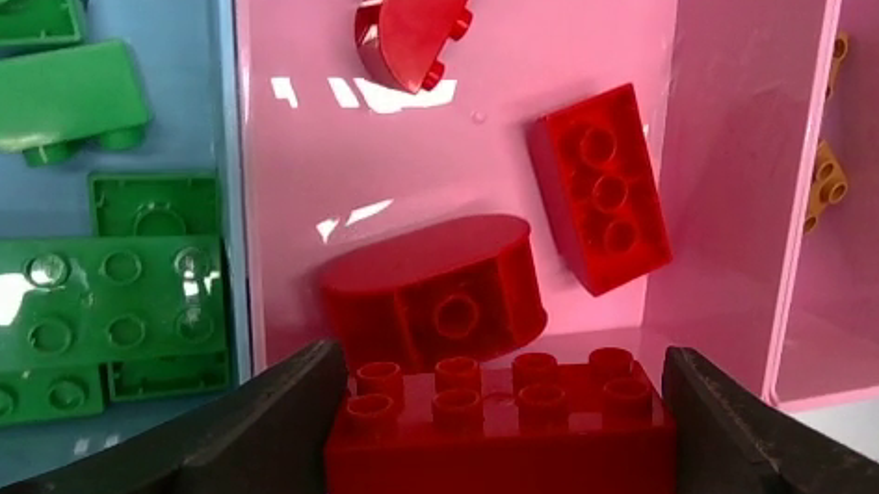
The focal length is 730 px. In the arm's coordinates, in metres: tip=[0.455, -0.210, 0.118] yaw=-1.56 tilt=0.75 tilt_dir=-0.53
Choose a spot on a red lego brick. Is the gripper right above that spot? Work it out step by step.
Red lego brick: at (569, 448)
Spot straight below the gripper: (502, 362)
Offset right in the image ≈ 0.000 m
Offset up in the image ≈ -0.005 m
Image right, in the arm's axes = (cos(yaw), sin(yaw)) = (cos(-1.56), sin(-1.56)) = (0.011, -1.000)
Image up, in the arm's axes = (-sin(yaw), cos(yaw)) = (1.000, 0.011)
Move = offset right * image right + offset up * image up = 0.000 * (0.011, -1.000) + (-0.005) * (1.000, 0.011) = (-0.005, 0.000) m
New position = tip + move = (0.455, -0.210) + (-0.005, 0.000) = (0.450, -0.210) m
Distance to move = sqrt((-0.005)^2 + 0.000^2) = 0.005 m
Lined up (within 0.02 m)? 0.005 < 0.02, so yes
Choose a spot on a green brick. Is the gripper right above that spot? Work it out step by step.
Green brick: at (52, 101)
Spot straight below the gripper: (502, 362)
Offset right in the image ≈ -0.080 m
Offset up in the image ≈ 0.052 m
Image right, in the arm's axes = (cos(yaw), sin(yaw)) = (cos(-1.56), sin(-1.56)) = (0.011, -1.000)
Image up, in the arm's axes = (-sin(yaw), cos(yaw)) = (1.000, 0.011)
Move = offset right * image right + offset up * image up = -0.080 * (0.011, -1.000) + 0.052 * (1.000, 0.011) = (0.051, 0.081) m
New position = tip + move = (0.455, -0.210) + (0.051, 0.081) = (0.506, -0.129) m
Distance to move = sqrt(0.051^2 + 0.081^2) = 0.096 m
Lined up (within 0.02 m)? 0.096 >= 0.02, so no
